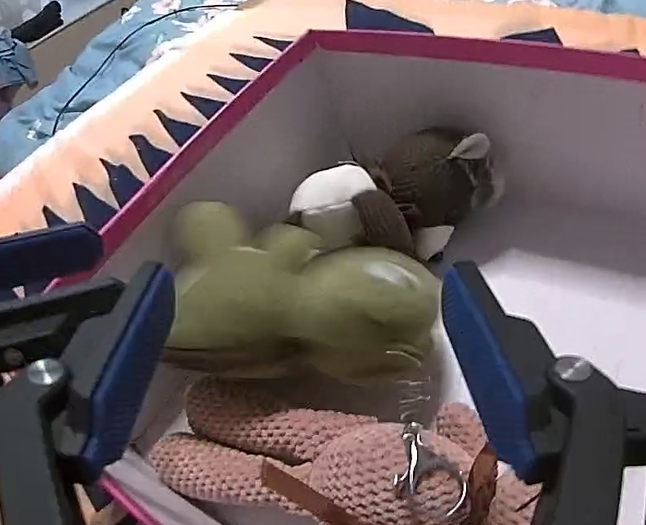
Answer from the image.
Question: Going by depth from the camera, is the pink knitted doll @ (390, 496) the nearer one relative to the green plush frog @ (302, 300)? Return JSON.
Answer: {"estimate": true}

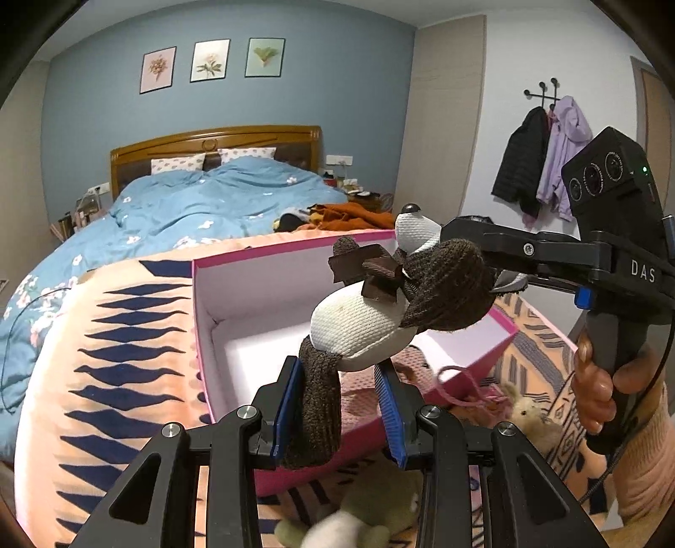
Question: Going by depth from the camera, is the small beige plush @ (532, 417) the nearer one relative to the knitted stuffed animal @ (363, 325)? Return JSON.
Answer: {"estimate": false}

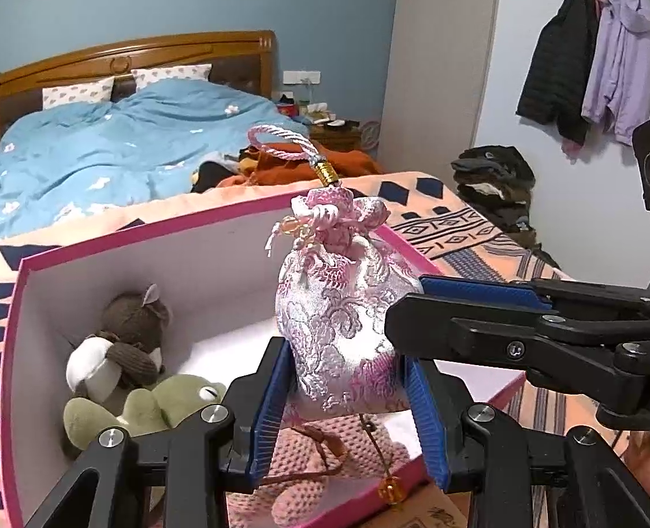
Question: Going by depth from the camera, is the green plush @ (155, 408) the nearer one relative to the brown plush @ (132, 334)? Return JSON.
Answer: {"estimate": true}

